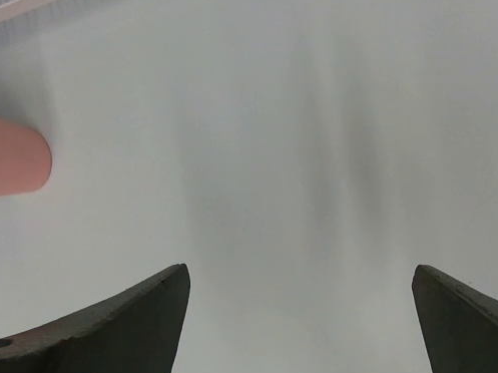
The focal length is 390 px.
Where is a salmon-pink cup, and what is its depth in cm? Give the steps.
Pixel: (14, 154)
Opposite edges: (14, 124), (14, 194)
Size in pixels = 194 - 124 = 70 px
Physical size ≈ 5.9 cm
Distance from the camera = focal length · physical size / size in pixels = 390 · 5.9 / 70 = 32.9 cm
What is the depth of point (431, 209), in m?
0.291
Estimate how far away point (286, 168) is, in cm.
31.2
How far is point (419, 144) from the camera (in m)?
0.288
